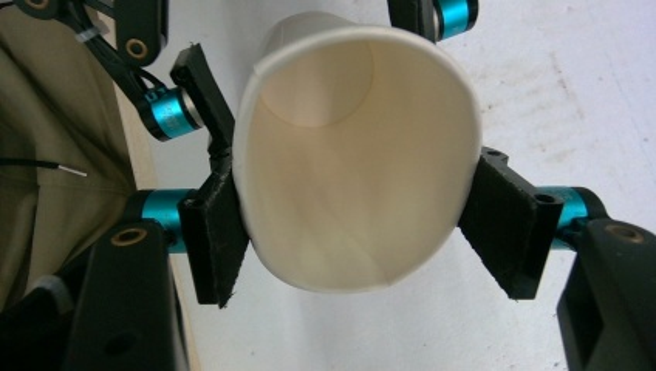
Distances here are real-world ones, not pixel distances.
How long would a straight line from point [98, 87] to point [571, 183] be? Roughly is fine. Measured point to point, point [98, 87] and point [571, 183] are 0.37 m apart.
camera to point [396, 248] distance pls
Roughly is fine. The z-distance from the camera to point [396, 248] is 0.10 m.
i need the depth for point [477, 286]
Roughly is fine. The estimated depth of point [477, 286] from the camera is 0.20 m.
